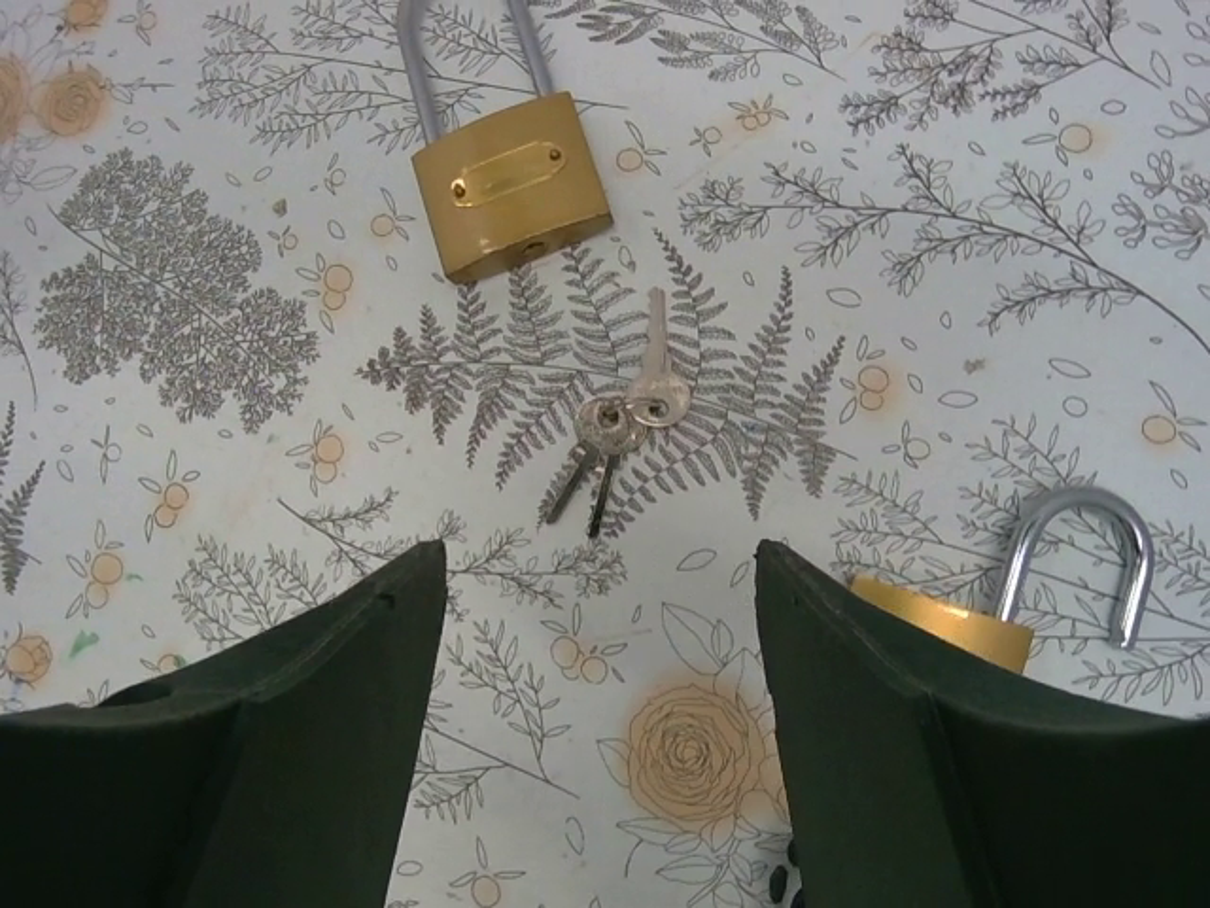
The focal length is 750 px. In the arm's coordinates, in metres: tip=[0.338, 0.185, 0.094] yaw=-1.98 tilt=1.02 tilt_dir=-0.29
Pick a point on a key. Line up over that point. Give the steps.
Key: pixel (656, 396)
Where the gripper would land: (650, 562)
Offset right in the picture ≈ 0.003 m
Offset up in the picture ≈ 0.051 m
Picture right, in the arm's axes = (cos(yaw), sin(yaw)) = (cos(-1.98), sin(-1.98)) = (-0.398, -0.917)
Picture up, in the arm's axes = (-sin(yaw), cos(yaw)) = (0.917, -0.398)
Move = offset right × picture right + offset up × picture up = 0.003 × (-0.398, -0.917) + 0.051 × (0.917, -0.398) = (0.046, -0.023) m
Goal = tip + move = (0.338, 0.185) + (0.046, -0.023) = (0.384, 0.162) m
Distance to move = √(0.046² + (-0.023)²) = 0.051 m
Lined up to begin with (within 0.02 m)? 0.051 ≥ 0.02, so no
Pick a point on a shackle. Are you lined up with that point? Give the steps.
Shackle: pixel (422, 93)
Where the gripper would land: (650, 562)
Offset right in the picture ≈ -0.078 m
Offset up in the picture ≈ 0.161 m
Picture right, in the arm's axes = (cos(yaw), sin(yaw)) = (cos(-1.98), sin(-1.98)) = (-0.398, -0.917)
Picture up, in the arm's axes = (-sin(yaw), cos(yaw)) = (0.917, -0.398)
Move = offset right × picture right + offset up × picture up = -0.078 × (-0.398, -0.917) + 0.161 × (0.917, -0.398) = (0.179, 0.007) m
Goal = tip + move = (0.338, 0.185) + (0.179, 0.007) = (0.517, 0.192) m
Distance to move = √(0.179² + 0.007²) = 0.179 m
Lined up (within 0.02 m)? 0.179 ≥ 0.02, so no
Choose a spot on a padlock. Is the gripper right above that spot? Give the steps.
Padlock: pixel (511, 184)
Where the gripper would land: (650, 562)
Offset right in the picture ≈ -0.041 m
Offset up in the picture ≈ 0.116 m
Picture right, in the arm's axes = (cos(yaw), sin(yaw)) = (cos(-1.98), sin(-1.98)) = (-0.398, -0.917)
Picture up, in the arm's axes = (-sin(yaw), cos(yaw)) = (0.917, -0.398)
Move = offset right × picture right + offset up × picture up = -0.041 × (-0.398, -0.917) + 0.116 × (0.917, -0.398) = (0.123, -0.009) m
Goal = tip + move = (0.338, 0.185) + (0.123, -0.009) = (0.461, 0.176) m
Distance to move = √(0.123² + (-0.009)²) = 0.123 m
Lined up (within 0.02 m)? 0.123 ≥ 0.02, so no
